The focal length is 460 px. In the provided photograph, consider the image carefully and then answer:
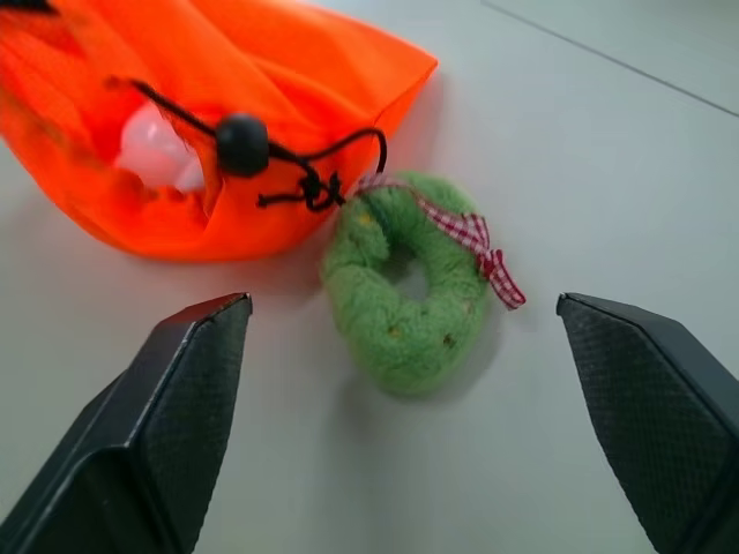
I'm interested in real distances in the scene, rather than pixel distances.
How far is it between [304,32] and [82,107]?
8.1 cm

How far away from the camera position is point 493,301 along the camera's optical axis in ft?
0.485

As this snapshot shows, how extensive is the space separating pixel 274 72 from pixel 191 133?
46mm

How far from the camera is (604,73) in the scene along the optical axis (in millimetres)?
232

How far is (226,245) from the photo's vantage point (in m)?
0.139

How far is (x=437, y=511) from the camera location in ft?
0.365

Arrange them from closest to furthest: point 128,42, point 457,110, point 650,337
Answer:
point 650,337 < point 128,42 < point 457,110

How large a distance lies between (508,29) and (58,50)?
22.8 centimetres

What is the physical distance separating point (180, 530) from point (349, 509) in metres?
0.059

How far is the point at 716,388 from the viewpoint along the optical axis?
61mm

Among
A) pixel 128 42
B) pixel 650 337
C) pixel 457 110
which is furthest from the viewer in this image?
pixel 457 110

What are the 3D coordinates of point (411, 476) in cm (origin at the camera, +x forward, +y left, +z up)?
(11.8, -1.2, -5.2)

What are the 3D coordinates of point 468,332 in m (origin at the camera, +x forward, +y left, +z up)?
(0.134, -0.031, -0.017)

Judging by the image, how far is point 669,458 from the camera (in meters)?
0.065

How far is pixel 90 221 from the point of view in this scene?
14.1 centimetres

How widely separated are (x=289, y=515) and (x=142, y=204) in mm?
101

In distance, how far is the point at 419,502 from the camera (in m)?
0.113

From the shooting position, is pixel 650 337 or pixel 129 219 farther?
pixel 129 219

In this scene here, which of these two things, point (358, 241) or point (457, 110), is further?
point (457, 110)

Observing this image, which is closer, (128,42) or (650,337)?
(650,337)

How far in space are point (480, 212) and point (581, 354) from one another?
90mm

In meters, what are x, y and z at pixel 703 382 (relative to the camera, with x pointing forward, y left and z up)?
(0.062, -0.046, -0.015)

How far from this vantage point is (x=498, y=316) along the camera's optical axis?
0.144 metres
